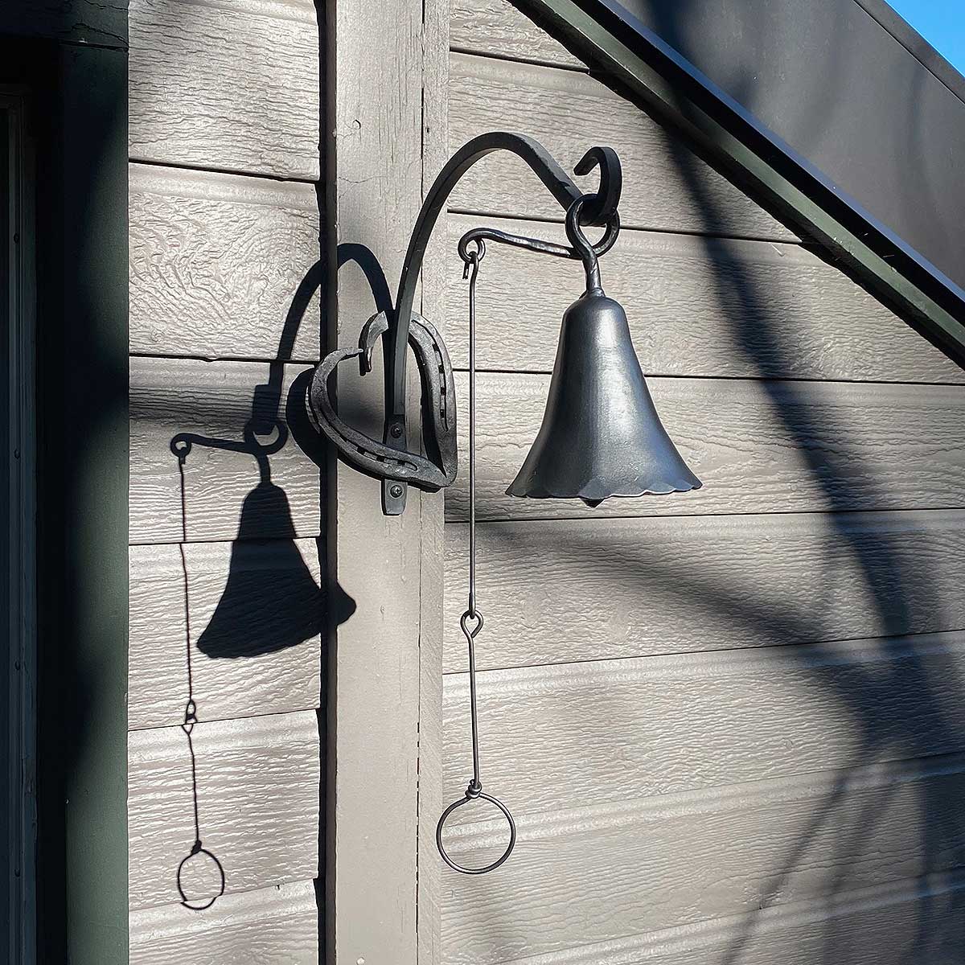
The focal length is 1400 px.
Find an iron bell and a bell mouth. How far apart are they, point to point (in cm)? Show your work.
Iron bell: pixel (599, 416), depth ≈ 115.6 cm
Bell mouth: pixel (600, 497), depth ≈ 112.0 cm
Offset across the image ≈ 6.7 cm
Depth offset = 115.6 − 112.0 = 3.6 cm
Total distance = √(offset across the image² + depth offset²) = √(6.7² + 3.6²) = 7.6 cm
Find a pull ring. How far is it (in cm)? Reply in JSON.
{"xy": [459, 802], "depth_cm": 128.8}
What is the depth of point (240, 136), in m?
1.41
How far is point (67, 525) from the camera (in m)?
1.36
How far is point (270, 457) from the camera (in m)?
1.43
